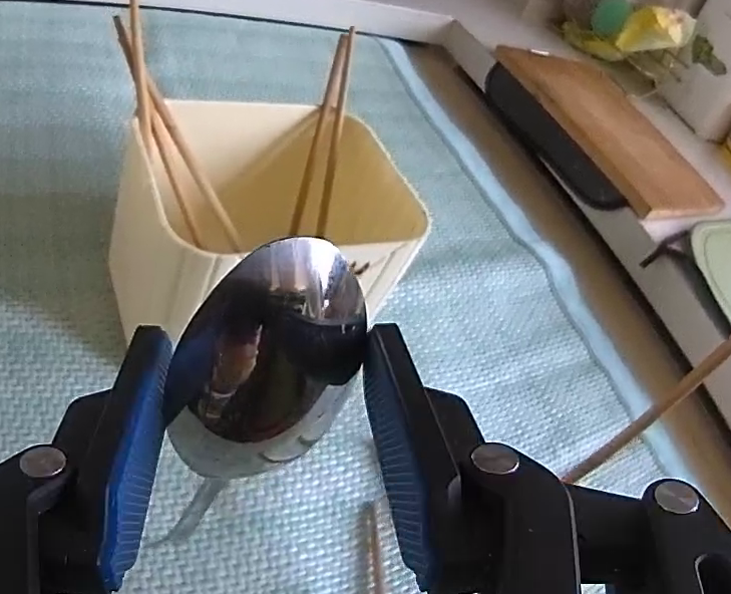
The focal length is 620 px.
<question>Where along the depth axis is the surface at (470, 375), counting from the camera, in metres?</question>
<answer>approximately 0.482 metres</answer>
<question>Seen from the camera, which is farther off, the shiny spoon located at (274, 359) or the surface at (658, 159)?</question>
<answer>the surface at (658, 159)</answer>
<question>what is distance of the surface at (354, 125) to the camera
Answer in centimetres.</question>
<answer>approximately 41.2 centimetres</answer>
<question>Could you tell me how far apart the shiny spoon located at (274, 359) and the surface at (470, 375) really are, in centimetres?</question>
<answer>approximately 38.9 centimetres</answer>
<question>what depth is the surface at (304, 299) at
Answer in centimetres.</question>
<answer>approximately 11.3 centimetres</answer>
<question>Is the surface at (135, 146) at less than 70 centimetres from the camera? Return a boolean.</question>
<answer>true</answer>
